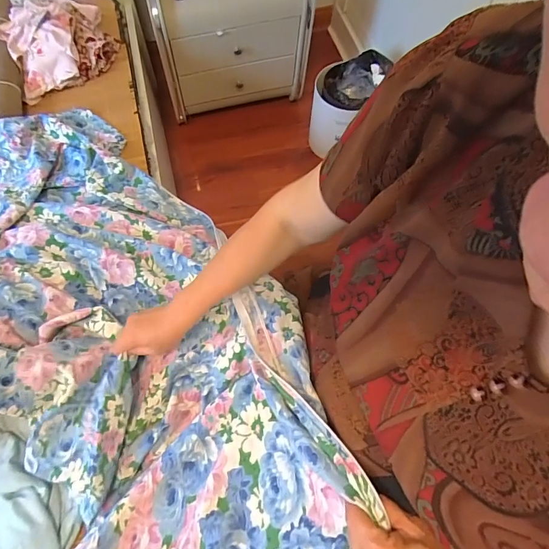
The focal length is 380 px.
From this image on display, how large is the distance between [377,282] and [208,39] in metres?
1.145

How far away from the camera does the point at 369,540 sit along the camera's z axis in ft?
1.158

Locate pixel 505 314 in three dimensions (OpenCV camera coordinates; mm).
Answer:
(130, 21, 233)

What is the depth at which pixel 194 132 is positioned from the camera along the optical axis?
4.650ft

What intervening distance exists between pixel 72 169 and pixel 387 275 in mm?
781

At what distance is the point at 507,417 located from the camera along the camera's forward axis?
0.859ft

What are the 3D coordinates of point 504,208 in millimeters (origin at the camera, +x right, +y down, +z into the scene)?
(121, -36, 211)

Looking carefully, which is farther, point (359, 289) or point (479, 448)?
point (359, 289)

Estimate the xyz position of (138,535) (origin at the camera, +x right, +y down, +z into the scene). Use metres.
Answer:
(-0.181, 0.339, 0.516)

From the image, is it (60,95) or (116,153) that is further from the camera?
(60,95)

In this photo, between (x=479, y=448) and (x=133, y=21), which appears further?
(x=133, y=21)

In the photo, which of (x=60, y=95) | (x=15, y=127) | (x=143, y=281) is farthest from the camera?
(x=60, y=95)

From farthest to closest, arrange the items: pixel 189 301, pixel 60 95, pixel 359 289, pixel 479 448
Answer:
pixel 60 95 > pixel 189 301 > pixel 359 289 > pixel 479 448

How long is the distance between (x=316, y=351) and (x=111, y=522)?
1.142 feet

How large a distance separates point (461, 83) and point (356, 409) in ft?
0.996

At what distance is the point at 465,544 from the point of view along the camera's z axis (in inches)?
11.78

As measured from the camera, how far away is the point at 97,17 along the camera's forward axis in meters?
0.998

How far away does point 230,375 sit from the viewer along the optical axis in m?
0.598

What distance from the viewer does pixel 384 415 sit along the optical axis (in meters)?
0.330

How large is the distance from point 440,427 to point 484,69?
0.236 m

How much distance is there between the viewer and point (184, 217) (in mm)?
807

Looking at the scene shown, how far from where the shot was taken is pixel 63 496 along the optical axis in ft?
1.934

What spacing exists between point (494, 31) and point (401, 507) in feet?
1.269
